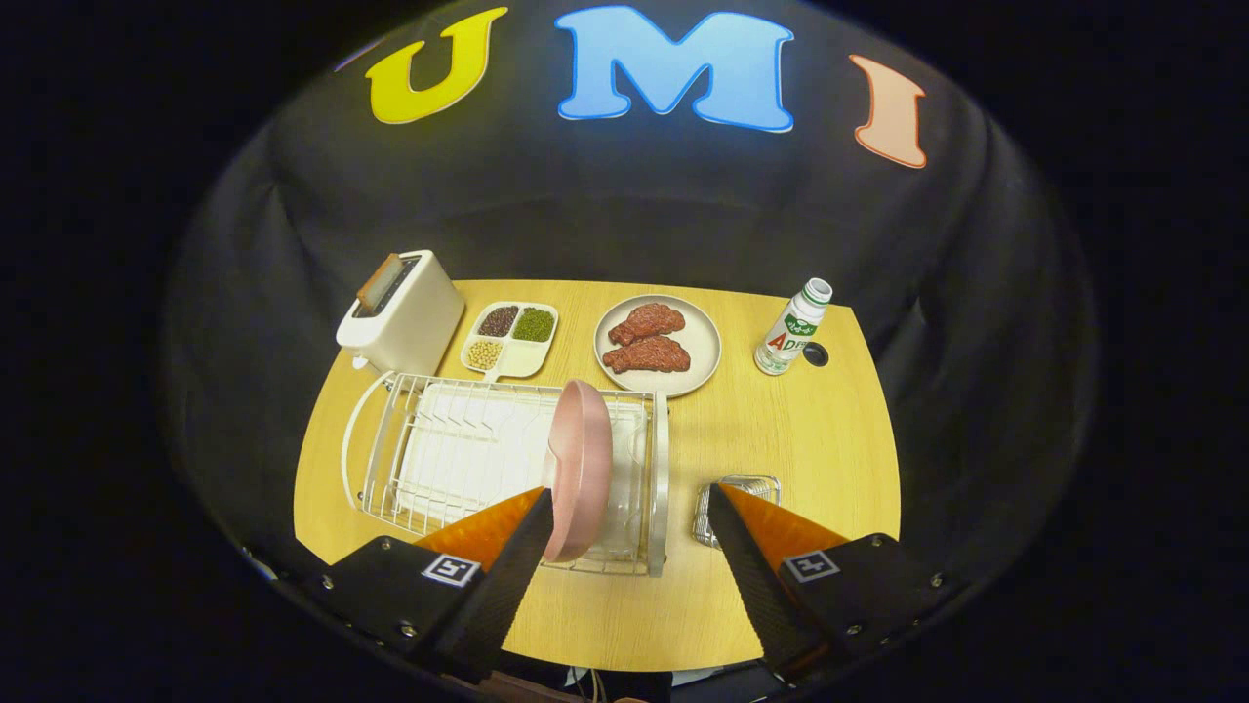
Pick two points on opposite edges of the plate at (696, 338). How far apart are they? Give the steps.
True span ~ 20.4 cm
Edge pixels: (596, 333), (721, 355)
Apparent span = sqrt((721 - 596)**2 + (355 - 333)**2) = 127 px
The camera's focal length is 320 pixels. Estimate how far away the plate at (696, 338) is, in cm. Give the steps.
Distance from the camera = focal length * true span / apparent span = 320 * 20.4 / 127 = 51.4 cm
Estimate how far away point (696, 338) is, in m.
0.522
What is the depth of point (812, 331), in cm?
37.8
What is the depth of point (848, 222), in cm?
42.9
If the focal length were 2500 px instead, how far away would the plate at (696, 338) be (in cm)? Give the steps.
Distance from the camera = focal length * true span / apparent span = 2500 * 20.4 / 127 = 401.6 cm
